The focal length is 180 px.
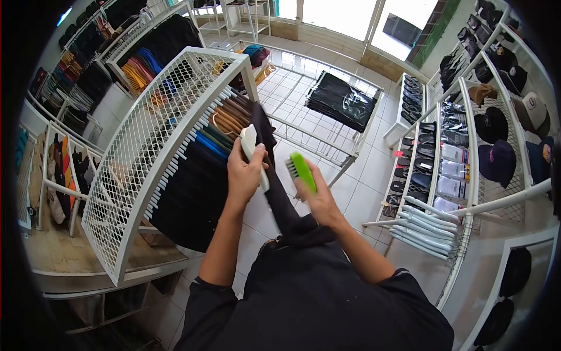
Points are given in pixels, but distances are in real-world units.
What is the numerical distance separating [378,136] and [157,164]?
5.789ft

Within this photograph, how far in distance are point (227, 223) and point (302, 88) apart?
3.870 feet

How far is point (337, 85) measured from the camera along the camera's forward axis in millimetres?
1082

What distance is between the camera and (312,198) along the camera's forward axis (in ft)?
1.134

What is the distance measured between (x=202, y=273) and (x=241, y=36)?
3035 millimetres

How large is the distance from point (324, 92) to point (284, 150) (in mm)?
609

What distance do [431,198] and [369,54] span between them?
6.276 ft

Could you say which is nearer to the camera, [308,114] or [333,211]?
[333,211]

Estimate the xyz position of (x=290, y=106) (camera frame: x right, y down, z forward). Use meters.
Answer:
(-0.005, -0.461, 1.166)

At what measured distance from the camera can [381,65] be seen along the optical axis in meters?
1.697

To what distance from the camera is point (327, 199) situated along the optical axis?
1.150 ft

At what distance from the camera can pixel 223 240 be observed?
313 millimetres

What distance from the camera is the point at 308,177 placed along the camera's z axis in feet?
1.179

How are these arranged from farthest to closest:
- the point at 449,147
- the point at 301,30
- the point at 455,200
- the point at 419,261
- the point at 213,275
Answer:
1. the point at 301,30
2. the point at 419,261
3. the point at 449,147
4. the point at 455,200
5. the point at 213,275

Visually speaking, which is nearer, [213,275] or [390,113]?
[213,275]

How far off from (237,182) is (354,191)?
133.5 cm

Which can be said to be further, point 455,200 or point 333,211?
point 455,200

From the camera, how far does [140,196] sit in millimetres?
388

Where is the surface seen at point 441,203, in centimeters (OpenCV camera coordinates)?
(69.6, 13.2, 60.5)

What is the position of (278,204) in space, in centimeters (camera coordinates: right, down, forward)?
(-2.8, 6.9, 40.5)

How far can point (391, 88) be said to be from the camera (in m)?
1.749

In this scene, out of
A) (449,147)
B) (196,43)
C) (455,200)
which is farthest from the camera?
(196,43)

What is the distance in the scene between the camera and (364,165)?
5.030 feet
